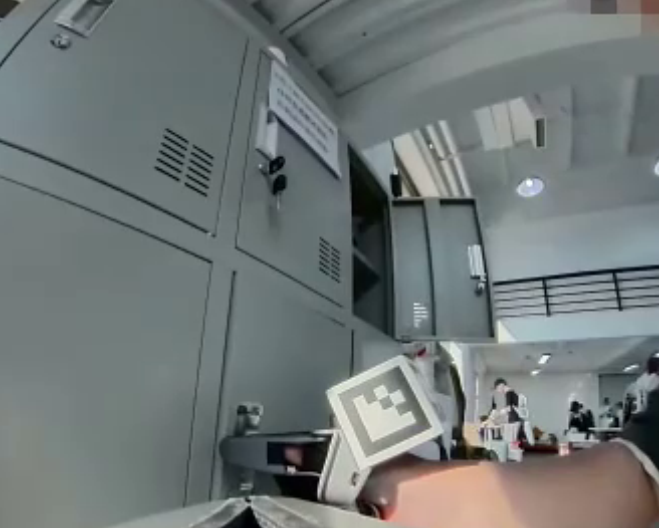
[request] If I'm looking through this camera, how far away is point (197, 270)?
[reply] 11.6 inches, roughly.
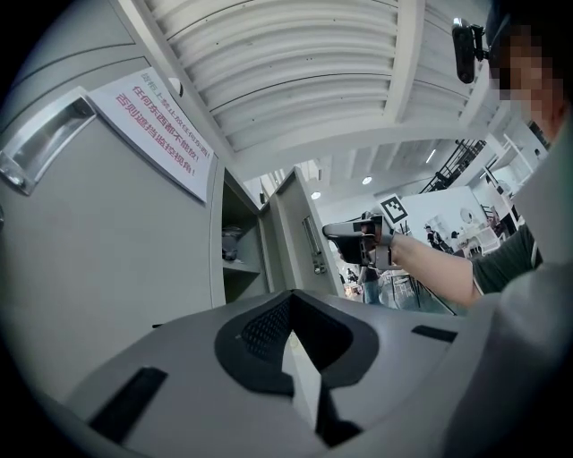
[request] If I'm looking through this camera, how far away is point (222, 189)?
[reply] 10.9 inches, roughly.
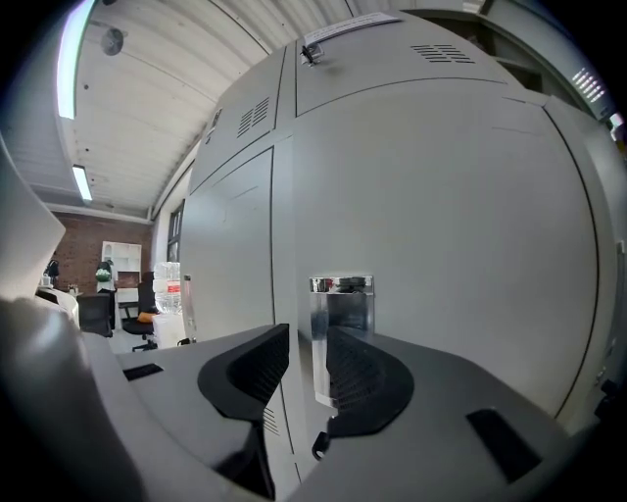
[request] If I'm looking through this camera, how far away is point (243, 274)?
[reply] 6.0 inches, roughly.
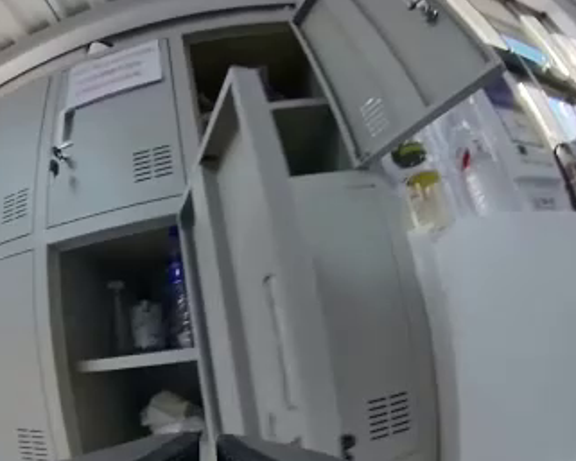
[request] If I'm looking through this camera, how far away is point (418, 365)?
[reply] 14.4 inches, roughly.
